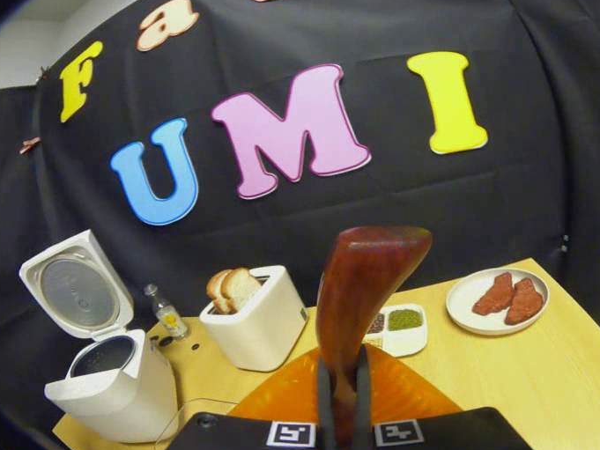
Camera-wise, pixel (565, 99) or pixel (351, 266), which is closer?
Answer: Pixel (351, 266), it seems.
Camera-wise, pixel (203, 404) or pixel (318, 404), which is closer?
Answer: Pixel (318, 404), it seems.
Estimate the distance between the camera and pixel (445, 259).
Answer: I'd estimate 68.6 cm.
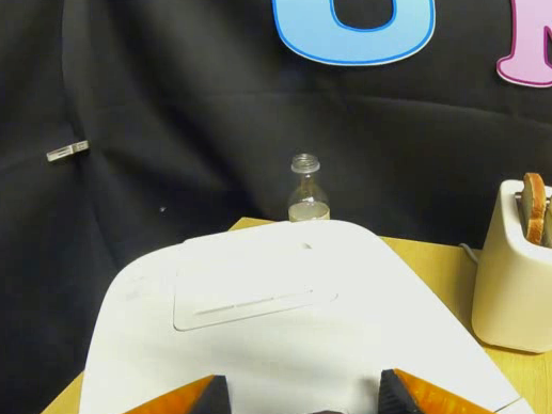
Camera-wise, pixel (139, 147) or pixel (443, 218), which is closer?
Answer: Pixel (443, 218), it seems.
Camera-wise, pixel (545, 236) or pixel (127, 219), which is closer?
Answer: Pixel (545, 236), it seems.
Estimate the distance between the camera and pixel (427, 224).
Answer: I'd estimate 62.0 cm.
